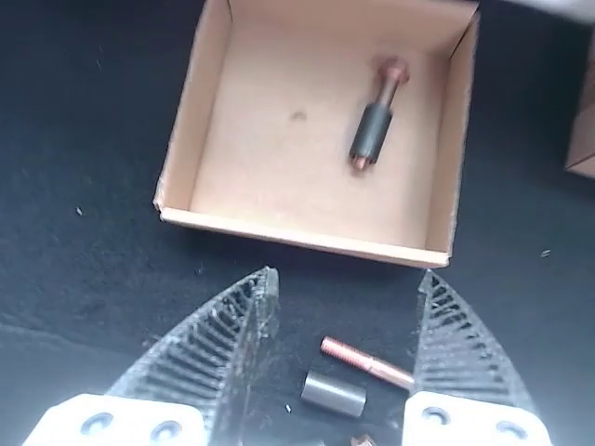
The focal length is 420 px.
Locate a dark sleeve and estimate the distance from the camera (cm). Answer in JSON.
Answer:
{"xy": [374, 121], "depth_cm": 27.0}

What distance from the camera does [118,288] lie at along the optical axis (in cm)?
26.4

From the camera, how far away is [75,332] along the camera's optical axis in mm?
258

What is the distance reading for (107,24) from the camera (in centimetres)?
29.7

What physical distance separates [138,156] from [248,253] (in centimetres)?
9.8

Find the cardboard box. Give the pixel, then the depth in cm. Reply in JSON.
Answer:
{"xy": [279, 138], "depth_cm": 28.3}

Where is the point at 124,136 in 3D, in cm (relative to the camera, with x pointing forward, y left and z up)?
(28.3, 11.3, 5.4)

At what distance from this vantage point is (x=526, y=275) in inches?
10.43

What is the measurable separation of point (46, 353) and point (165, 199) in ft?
0.400

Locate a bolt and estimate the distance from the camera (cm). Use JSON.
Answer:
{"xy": [366, 361], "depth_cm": 25.0}

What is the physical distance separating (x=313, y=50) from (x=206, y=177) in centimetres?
11.5

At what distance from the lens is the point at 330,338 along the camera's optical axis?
0.257 metres

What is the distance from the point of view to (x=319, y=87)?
289 millimetres

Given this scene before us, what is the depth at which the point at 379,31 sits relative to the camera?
0.925ft

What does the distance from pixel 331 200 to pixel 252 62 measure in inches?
4.35

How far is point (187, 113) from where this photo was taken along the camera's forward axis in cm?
24.8

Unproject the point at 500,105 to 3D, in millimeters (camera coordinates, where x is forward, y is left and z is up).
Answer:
(286, -140, 75)
